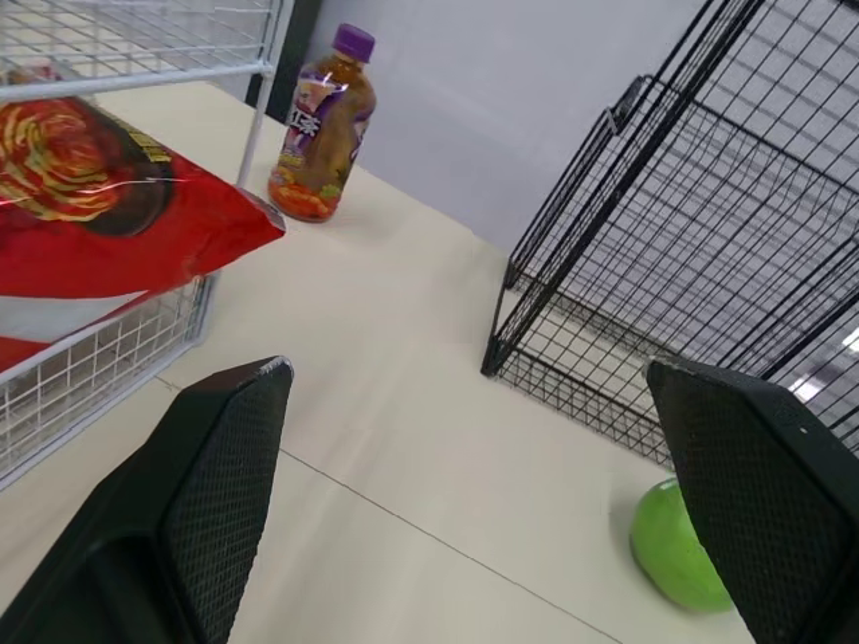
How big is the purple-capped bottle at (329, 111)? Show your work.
Real size ≈ 15.5 cm
Opposite edges: (290, 215), (360, 30)
Apparent size = √((360 - 290)² + (215 - 30)²) = 198 px
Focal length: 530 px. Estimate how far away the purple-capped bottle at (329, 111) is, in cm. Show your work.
Distance = focal length · real size / apparent size = 530 · 15.5 / 198 = 41.5 cm
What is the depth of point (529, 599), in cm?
26.6
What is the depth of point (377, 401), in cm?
32.9
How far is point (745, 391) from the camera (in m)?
0.07
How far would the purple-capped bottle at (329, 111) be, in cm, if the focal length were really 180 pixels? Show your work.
Distance = focal length · real size / apparent size = 180 · 15.5 / 198 = 14.1 cm
